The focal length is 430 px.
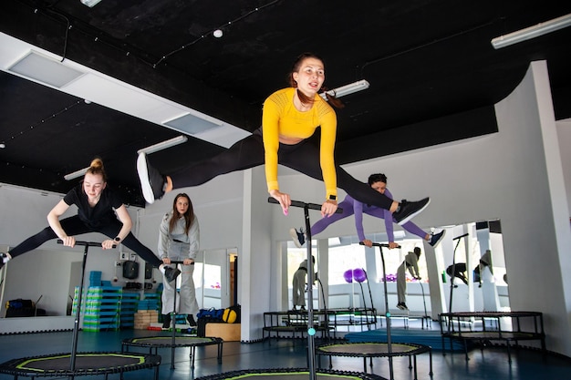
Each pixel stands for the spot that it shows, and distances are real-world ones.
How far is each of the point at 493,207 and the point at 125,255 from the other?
931cm

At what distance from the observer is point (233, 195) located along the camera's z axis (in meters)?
9.52

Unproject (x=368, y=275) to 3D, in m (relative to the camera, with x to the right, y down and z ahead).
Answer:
(1.47, 1.51, 7.56)

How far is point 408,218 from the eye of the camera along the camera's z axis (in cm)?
325

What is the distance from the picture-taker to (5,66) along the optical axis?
4660mm

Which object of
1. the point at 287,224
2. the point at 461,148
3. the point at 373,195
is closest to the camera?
the point at 373,195

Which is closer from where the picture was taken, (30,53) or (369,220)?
(30,53)

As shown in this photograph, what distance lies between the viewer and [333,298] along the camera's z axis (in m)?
7.77

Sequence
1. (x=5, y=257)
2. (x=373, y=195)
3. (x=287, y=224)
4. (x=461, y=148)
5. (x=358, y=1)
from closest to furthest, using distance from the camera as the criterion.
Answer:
1. (x=373, y=195)
2. (x=5, y=257)
3. (x=358, y=1)
4. (x=461, y=148)
5. (x=287, y=224)

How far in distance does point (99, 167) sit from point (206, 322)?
549 cm

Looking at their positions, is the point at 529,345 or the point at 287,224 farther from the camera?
the point at 287,224

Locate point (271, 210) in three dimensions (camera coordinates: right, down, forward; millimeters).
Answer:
(-278, 394, 8469)

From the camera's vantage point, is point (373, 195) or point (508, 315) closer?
point (373, 195)

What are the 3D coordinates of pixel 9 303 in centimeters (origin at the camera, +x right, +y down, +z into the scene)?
(-638, 264, 997)

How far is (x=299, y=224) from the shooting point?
8.09m

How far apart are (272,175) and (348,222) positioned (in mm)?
5500

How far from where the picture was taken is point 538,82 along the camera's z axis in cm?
536

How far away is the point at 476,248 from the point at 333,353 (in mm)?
3728

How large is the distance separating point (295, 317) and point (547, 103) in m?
5.33

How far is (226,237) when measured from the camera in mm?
9375

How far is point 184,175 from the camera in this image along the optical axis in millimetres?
2602

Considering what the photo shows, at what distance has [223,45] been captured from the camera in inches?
201

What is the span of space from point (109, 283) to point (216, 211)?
151 inches
